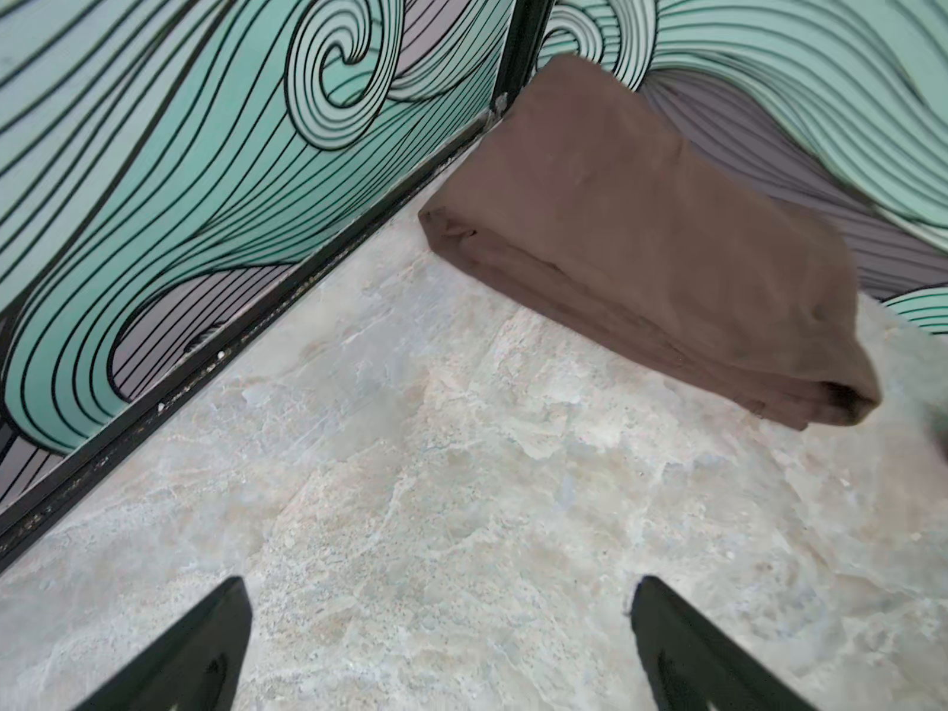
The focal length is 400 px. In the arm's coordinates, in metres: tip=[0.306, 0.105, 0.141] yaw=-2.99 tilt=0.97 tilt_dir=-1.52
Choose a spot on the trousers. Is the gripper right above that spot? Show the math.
Trousers: pixel (649, 234)
Spot straight below the gripper: (397, 597)
Gap right in the picture ≈ 0.195 m
Gap up in the picture ≈ 0.244 m
Picture right, in the arm's axes = (cos(yaw), sin(yaw)) = (cos(-2.99), sin(-2.99)) = (-0.989, -0.151)
Picture up, in the arm's axes = (-sin(yaw), cos(yaw)) = (0.151, -0.989)
Move = gap right × picture right + gap up × picture up = 0.195 × (-0.989, -0.151) + 0.244 × (0.151, -0.989) = (-0.156, -0.271) m
Target = tip + move = (0.306, 0.105) + (-0.156, -0.271) = (0.150, -0.166) m
Length of the move = √((-0.156)² + (-0.271)²) = 0.313 m
Lined up (within 0.02 m)? 0.313 ≥ 0.02, so no
